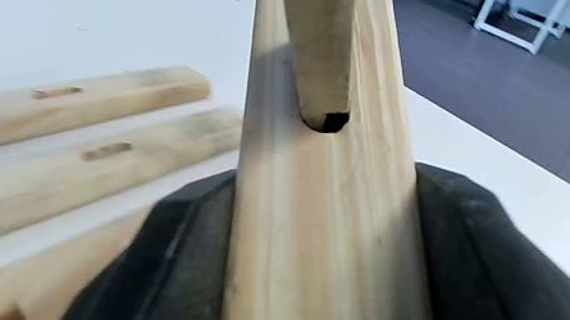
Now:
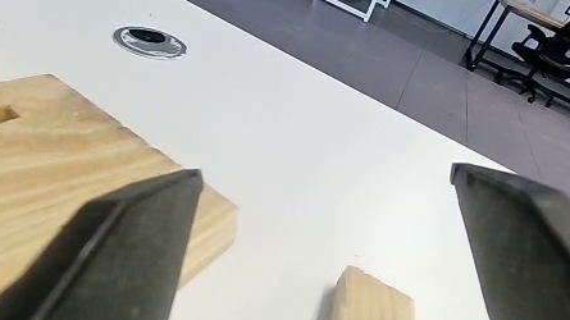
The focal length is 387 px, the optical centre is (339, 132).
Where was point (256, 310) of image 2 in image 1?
out of view
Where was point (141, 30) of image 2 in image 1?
hidden
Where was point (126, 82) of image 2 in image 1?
hidden
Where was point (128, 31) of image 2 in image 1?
hidden
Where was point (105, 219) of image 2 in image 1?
on the gripper
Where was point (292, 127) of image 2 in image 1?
hidden
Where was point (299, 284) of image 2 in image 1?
out of view
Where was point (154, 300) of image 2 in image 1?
on the gripper
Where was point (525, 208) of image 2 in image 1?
on the gripper
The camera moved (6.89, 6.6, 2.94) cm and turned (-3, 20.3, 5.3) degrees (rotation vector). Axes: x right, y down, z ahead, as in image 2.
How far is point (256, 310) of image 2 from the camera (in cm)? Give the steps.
Match in image 1: out of view, so can't triangulate
Depth ≈ 17.3 cm
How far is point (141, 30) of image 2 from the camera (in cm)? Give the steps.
Match in image 1: hidden, so can't triangulate
Depth ≈ 33.9 cm
